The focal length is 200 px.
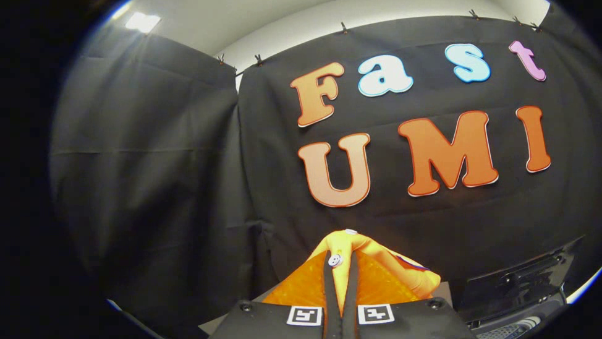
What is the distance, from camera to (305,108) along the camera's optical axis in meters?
0.90

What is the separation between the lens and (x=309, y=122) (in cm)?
87.9

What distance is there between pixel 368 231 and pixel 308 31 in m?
1.40

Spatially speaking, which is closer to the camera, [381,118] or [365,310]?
[365,310]

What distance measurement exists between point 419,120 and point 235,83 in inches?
41.31

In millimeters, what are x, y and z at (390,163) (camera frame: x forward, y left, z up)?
(696, -333, 25)

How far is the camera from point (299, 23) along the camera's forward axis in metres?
1.09

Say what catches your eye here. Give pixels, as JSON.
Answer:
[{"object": "black cloth wall", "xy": [157, 156]}, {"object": "small white button", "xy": [335, 261]}]

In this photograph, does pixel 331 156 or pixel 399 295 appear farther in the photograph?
pixel 331 156

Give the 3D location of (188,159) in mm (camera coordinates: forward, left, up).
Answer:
(755, 493, 42)

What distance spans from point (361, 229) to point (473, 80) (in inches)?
34.26

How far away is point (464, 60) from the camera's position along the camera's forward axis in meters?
0.50

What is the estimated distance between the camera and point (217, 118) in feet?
3.06

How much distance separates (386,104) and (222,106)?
0.82 meters

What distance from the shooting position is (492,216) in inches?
18.31

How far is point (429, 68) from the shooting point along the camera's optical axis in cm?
59.7

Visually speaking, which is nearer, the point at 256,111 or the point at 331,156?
the point at 331,156

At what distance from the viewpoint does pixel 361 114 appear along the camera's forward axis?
75.8 centimetres
